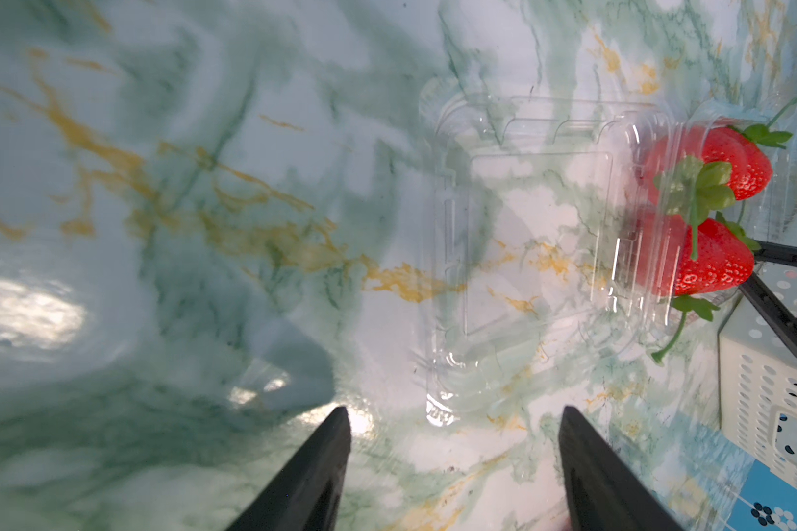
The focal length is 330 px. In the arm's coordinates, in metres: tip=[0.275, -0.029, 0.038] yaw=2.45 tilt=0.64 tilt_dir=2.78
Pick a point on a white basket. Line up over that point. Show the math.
White basket: at (774, 396)
Where the gripper would land: (404, 373)
Gap right in the image ≈ 0.330 m
Gap up in the image ≈ -0.132 m
Image right, in the arm's axes = (cos(yaw), sin(yaw)) = (cos(2.45), sin(2.45)) = (-0.770, 0.638)
Image up, in the arm's axes = (-sin(yaw), cos(yaw)) = (-0.638, -0.770)
Move = gap right × image right + gap up × image up = 0.330 × (-0.770, 0.638) + (-0.132) × (-0.638, -0.770) = (-0.170, 0.312) m
New position = tip + move = (0.275, -0.029) + (-0.170, 0.312) = (0.105, 0.283) m
Distance to move = √((-0.170)² + 0.312²) = 0.355 m
Already lined up (within 0.02 m)? 0.355 ≥ 0.02, so no
